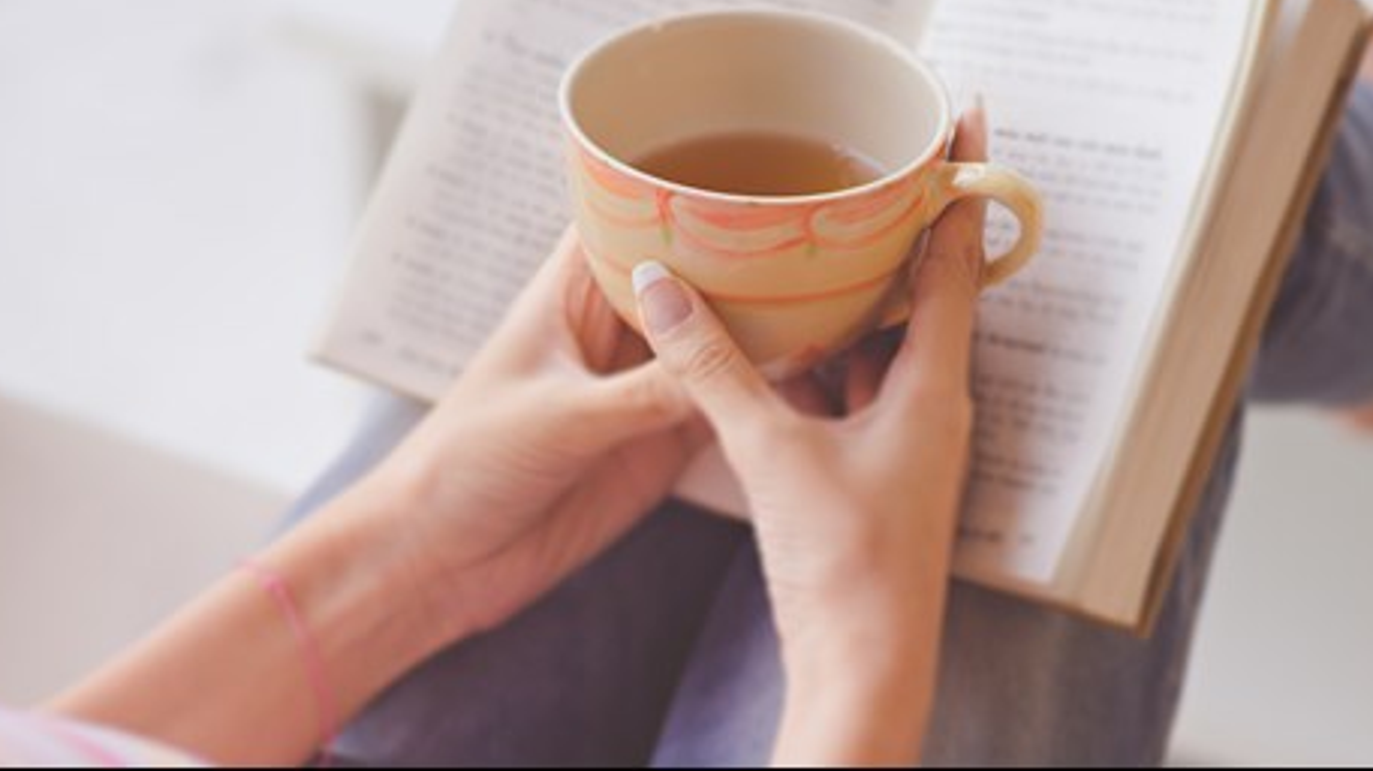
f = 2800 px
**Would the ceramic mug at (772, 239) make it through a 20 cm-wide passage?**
Yes.

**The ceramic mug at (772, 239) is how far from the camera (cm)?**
62.6 cm, roughly.

